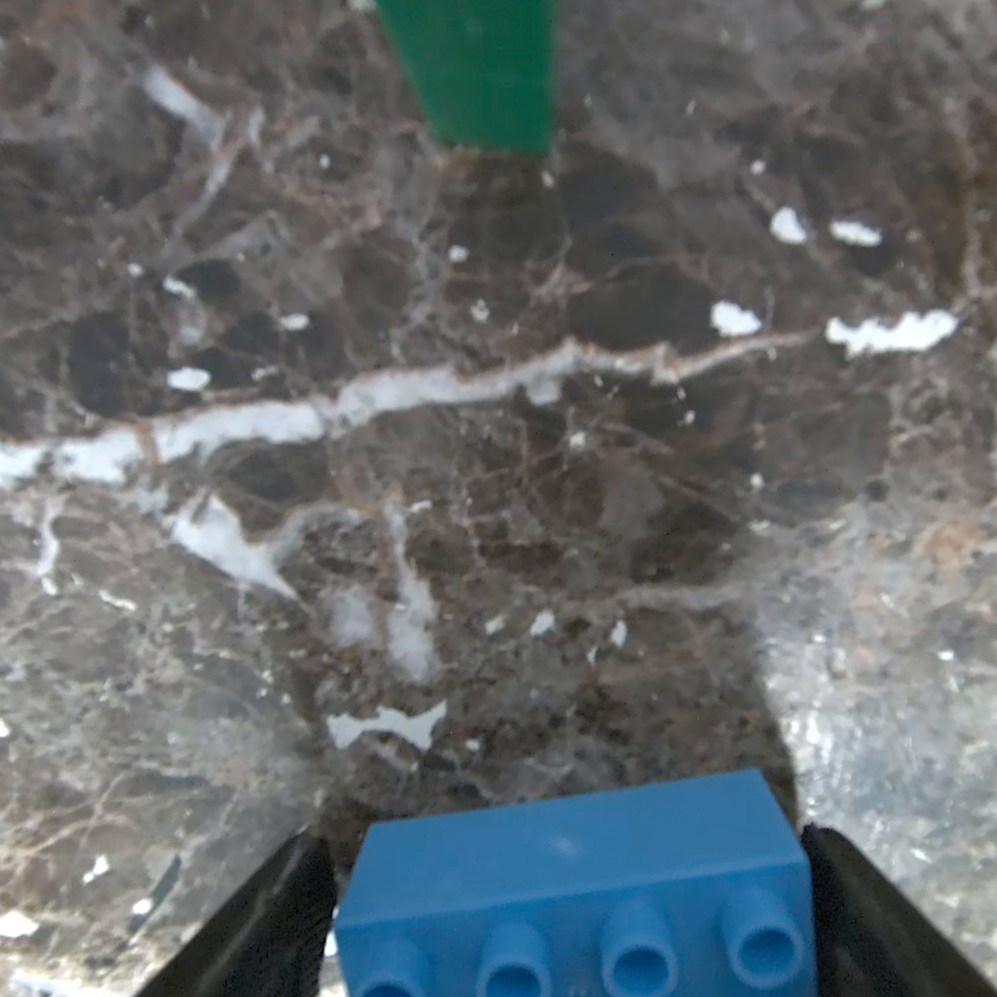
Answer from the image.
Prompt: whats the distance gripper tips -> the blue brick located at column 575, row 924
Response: 17 millimeters

